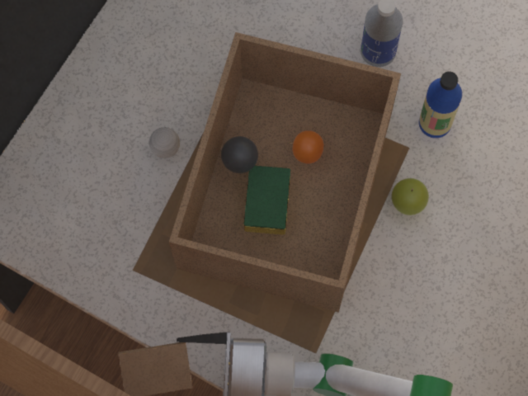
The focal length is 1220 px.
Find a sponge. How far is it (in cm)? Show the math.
Pixel: (267, 200)
Edges: (264, 233), (270, 166)
Size in pixels = √((270 - 264)² + (233 - 166)²) = 67 px
Real size ≈ 12.1 cm
Distance = focal length · real size / size in pixels = 1220 · 12.1 / 67 = 220.3 cm
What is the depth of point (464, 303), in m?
2.163
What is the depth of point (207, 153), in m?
2.113
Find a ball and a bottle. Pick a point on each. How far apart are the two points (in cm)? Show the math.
Ball: at (239, 154), depth ≈ 214.8 cm
Bottle: at (381, 34), depth ≈ 218.6 cm
Gap in the image plane ≈ 33.4 cm
Depth gap = 218.6 - 214.8 = 3.8 cm
Distance = √(gap in the image plane² + depth gap²) = √(33.4² + 3.8²) = 33.6 cm
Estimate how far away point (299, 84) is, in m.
2.253
